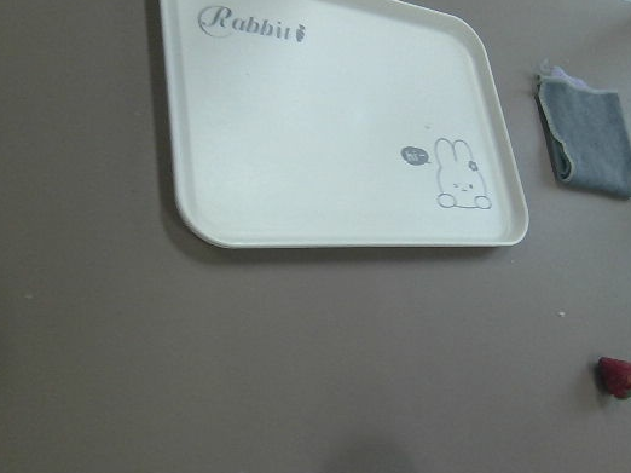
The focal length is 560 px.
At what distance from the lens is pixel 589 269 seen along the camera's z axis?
528 mm

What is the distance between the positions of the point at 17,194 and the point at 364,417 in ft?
0.80

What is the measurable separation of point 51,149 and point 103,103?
45mm

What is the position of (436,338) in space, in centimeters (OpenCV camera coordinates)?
(8.8, 7.4, 41.0)

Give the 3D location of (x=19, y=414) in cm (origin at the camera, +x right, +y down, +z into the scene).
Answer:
(-14.3, 8.6, 26.5)

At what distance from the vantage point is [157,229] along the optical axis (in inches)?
12.99

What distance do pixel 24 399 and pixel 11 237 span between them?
0.273ft

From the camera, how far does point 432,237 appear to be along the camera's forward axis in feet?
1.43

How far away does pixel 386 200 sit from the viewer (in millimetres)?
426

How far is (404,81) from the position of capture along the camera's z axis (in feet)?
1.57

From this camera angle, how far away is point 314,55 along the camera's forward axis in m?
0.44

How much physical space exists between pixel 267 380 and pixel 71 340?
0.11 meters

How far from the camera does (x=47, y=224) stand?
300mm

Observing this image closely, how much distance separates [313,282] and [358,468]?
0.12m

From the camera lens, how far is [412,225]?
43.1 centimetres

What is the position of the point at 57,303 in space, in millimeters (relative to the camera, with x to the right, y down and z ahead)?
(-135, 35, 289)

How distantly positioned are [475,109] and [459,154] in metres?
0.06

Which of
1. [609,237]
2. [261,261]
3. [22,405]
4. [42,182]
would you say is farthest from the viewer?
[609,237]

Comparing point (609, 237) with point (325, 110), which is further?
point (609, 237)

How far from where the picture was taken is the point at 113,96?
0.34 meters

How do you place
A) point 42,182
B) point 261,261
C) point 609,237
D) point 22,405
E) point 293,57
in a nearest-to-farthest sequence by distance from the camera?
point 22,405, point 42,182, point 261,261, point 293,57, point 609,237

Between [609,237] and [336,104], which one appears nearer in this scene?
[336,104]

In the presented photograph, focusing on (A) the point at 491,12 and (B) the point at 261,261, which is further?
(A) the point at 491,12
